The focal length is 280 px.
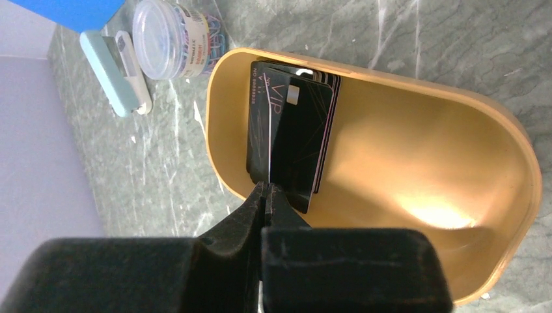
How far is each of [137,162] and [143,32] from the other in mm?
256

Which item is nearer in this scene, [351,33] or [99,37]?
[351,33]

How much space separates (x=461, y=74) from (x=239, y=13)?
16.7 centimetres

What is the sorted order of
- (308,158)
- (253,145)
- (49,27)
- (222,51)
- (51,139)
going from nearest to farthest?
(308,158) < (253,145) < (222,51) < (49,27) < (51,139)

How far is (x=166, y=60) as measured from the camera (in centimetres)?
20.9

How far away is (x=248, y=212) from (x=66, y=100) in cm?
68.3

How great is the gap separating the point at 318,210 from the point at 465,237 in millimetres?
87

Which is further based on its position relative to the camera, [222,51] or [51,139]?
[51,139]

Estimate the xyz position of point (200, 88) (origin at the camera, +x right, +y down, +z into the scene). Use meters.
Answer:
(-0.081, -0.066, 0.281)

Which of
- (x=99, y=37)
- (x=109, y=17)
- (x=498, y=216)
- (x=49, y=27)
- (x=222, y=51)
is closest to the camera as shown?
(x=498, y=216)

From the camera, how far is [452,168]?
147 millimetres

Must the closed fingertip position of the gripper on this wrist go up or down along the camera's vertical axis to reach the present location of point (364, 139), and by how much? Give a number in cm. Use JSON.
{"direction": "up", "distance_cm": 2.9}

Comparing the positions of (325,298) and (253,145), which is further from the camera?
(253,145)

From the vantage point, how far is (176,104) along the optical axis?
0.317m

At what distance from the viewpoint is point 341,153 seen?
7.43 inches

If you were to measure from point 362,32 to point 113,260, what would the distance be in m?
0.172

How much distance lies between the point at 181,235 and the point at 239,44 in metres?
0.267

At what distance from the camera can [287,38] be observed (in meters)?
0.201

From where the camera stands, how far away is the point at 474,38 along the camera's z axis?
0.133m

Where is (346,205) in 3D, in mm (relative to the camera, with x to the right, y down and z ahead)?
(45, 35, 194)

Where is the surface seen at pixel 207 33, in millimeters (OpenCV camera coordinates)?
(-58, -96, 223)

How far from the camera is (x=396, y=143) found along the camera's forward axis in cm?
16.3

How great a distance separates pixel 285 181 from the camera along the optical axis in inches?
7.59

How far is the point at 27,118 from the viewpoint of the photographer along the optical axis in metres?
0.605

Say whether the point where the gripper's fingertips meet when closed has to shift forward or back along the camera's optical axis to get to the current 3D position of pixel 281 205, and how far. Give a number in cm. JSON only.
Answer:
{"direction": "back", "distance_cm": 3.9}

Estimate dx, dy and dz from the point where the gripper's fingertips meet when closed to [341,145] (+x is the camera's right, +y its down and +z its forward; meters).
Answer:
(0.046, -0.025, 0.038)

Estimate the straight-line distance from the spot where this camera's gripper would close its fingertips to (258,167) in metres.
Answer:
0.062
